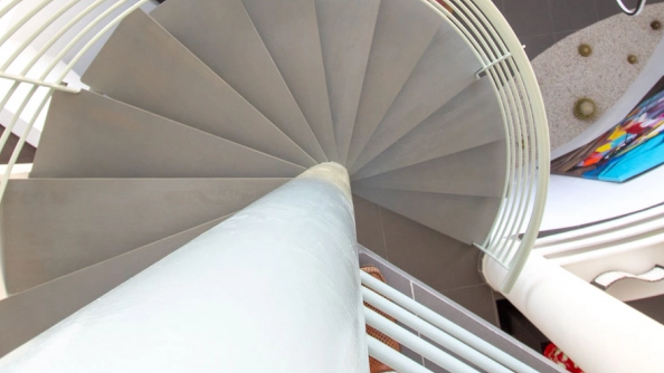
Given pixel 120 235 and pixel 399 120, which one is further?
pixel 399 120

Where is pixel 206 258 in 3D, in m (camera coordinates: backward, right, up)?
(-0.75, -0.14, -0.08)

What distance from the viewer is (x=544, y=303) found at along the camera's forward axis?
14.2ft

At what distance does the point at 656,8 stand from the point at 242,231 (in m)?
9.11

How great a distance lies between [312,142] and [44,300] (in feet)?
5.98

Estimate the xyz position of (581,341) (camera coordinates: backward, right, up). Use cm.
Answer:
(-361, 136, -83)

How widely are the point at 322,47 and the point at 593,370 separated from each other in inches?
98.4

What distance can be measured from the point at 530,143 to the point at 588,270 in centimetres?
275

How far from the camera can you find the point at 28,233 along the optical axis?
11.5ft

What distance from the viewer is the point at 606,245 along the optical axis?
661 centimetres

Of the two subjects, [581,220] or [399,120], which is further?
[581,220]

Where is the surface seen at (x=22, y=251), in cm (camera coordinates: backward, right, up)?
(-351, -162, -33)

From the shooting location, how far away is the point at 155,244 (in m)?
3.35

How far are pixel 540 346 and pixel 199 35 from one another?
5.59m

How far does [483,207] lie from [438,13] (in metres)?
1.54

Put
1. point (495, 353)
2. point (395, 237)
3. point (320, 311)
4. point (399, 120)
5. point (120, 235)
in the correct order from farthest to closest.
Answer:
point (395, 237)
point (399, 120)
point (120, 235)
point (495, 353)
point (320, 311)

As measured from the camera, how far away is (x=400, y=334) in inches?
44.9

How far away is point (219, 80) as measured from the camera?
12.7ft

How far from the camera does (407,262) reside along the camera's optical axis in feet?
20.2

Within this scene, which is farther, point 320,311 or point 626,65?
point 626,65

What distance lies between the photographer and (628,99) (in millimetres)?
8340

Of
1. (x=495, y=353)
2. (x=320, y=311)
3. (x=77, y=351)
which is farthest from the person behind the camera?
(x=495, y=353)

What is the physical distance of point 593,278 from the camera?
677cm
